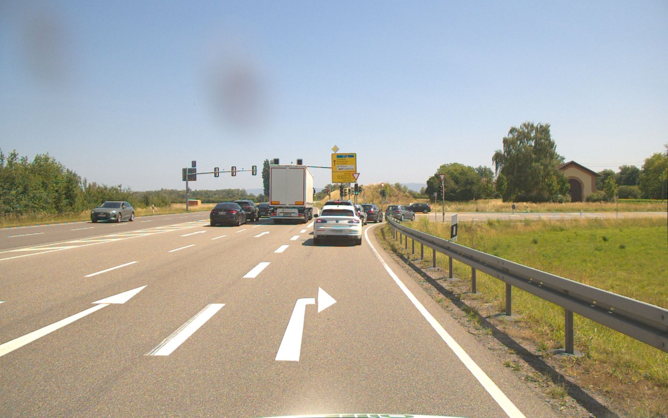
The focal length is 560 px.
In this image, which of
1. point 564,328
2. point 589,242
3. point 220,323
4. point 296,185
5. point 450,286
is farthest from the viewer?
point 589,242

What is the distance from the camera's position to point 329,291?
996cm

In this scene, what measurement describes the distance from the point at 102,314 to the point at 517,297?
641 cm

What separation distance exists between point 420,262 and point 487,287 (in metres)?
5.32

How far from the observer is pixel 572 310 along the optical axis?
5924 mm

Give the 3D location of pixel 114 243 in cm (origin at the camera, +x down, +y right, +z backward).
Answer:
(133, -834, -2083)

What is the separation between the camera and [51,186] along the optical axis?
42677 mm

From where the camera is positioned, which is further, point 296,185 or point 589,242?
point 589,242

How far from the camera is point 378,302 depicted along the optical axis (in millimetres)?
8728

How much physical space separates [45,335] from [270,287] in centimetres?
430

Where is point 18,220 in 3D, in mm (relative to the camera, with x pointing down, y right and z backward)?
(967, -21591, -37745)

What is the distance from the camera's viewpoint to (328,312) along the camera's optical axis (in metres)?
7.94

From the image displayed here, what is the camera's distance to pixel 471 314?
7.88m

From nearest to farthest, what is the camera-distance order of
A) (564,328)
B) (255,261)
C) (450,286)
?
(564,328) < (450,286) < (255,261)

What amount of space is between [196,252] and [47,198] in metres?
29.3

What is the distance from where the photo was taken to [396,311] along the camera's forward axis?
816cm

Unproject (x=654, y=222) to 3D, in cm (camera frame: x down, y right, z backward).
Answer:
(167, 3357, -5991)

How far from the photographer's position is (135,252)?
17154 millimetres

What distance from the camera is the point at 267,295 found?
947 cm

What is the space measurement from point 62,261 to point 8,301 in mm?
6278

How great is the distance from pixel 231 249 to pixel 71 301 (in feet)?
31.6

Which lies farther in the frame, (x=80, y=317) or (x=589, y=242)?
(x=589, y=242)

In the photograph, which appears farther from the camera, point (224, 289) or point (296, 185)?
point (296, 185)
